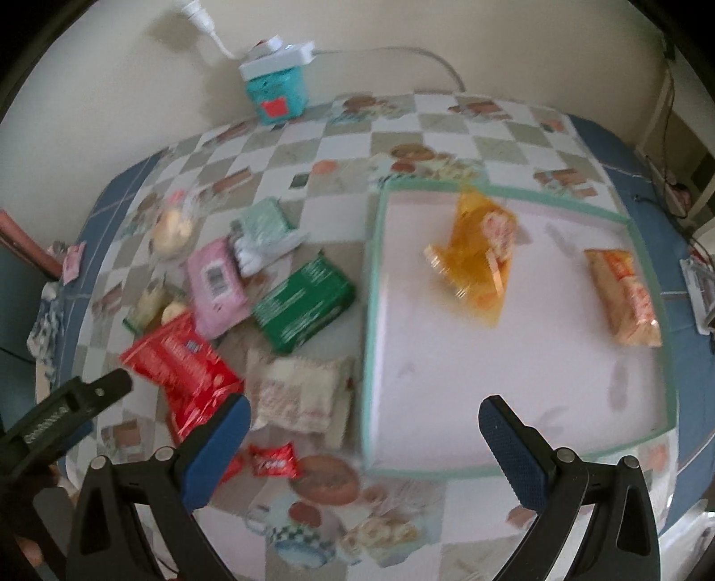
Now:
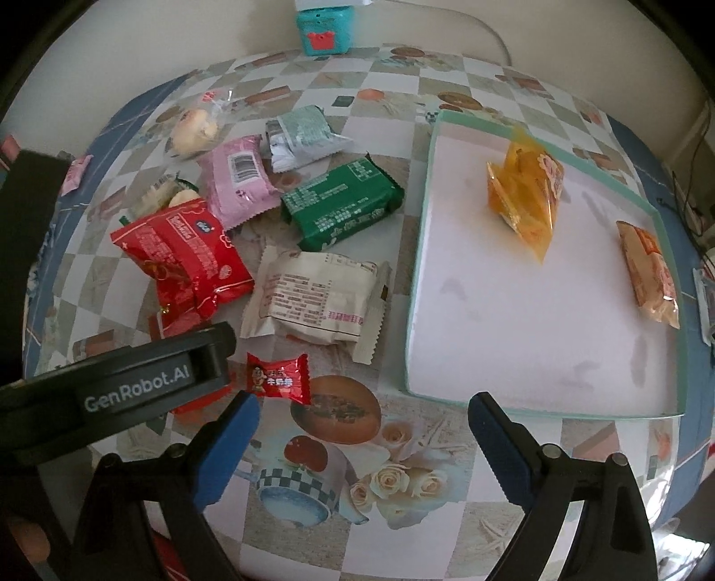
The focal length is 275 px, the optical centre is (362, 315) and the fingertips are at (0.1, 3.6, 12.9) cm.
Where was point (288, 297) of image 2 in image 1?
[270, 399]
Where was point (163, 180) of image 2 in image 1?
[153, 285]
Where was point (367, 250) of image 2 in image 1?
[332, 344]
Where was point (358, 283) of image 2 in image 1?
[323, 383]
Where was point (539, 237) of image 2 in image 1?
[491, 302]
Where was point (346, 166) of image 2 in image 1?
[301, 271]
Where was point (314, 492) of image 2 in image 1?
[315, 542]
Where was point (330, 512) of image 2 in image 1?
[329, 557]
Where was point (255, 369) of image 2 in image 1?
[256, 455]
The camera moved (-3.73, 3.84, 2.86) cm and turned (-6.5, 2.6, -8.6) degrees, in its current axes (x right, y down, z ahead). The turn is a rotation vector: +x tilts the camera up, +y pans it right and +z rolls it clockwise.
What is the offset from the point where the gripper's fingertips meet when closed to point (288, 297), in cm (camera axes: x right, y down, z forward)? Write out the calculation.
In image 1: (270, 399)
Lens distortion: too large to triangulate
Depth ≈ 15.3 cm
Right of the camera = (x - centre x) * depth / focal length = (288 - 362) * 15.3 / 275 = -4.1 cm
Down from the camera = (y - centre y) * depth / focal length = (297 - 315) * 15.3 / 275 = -1.0 cm
Offset = (right, down, depth) - fingertips = (-4.1, -1.0, 15.3) - (0.1, 3.6, 12.9) = (-4.2, -4.6, 2.4) cm
Is that point where the fingertips would close? no
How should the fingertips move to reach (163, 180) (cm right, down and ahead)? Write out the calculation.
In image 1: (153, 285)
Lens distortion: too large to triangulate
Depth ≈ 19.1 cm
Right of the camera ≈ -19.3 cm
Down from the camera ≈ -13.1 cm
Offset = (right, down, depth) - fingertips = (-19.3, -13.1, 19.1) - (0.1, 3.6, 12.9) = (-19.4, -16.7, 6.2) cm
Is that point where the fingertips would close? no
